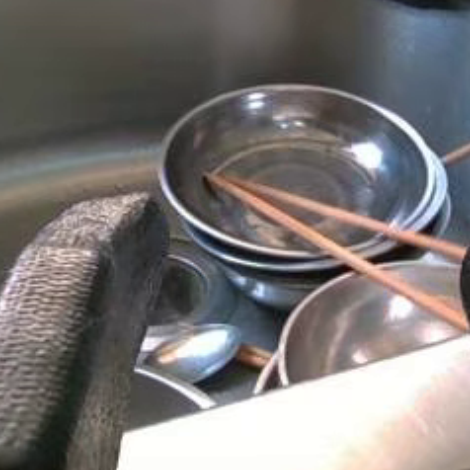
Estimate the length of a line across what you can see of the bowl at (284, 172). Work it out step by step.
True size ≈ 16.8 cm
Opposite edges: (160, 172), (435, 172)
Apparent size = 435 − 160 = 275 px
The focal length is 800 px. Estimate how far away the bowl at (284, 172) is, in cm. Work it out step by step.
Depth = focal length × true size ÷ apparent size = 800 × 16.8 ÷ 275 = 48.9 cm
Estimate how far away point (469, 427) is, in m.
0.12
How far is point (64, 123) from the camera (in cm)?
58.0
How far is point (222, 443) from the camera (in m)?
0.12
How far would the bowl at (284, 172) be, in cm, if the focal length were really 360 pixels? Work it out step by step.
Depth = focal length × true size ÷ apparent size = 360 × 16.8 ÷ 275 = 22.0 cm
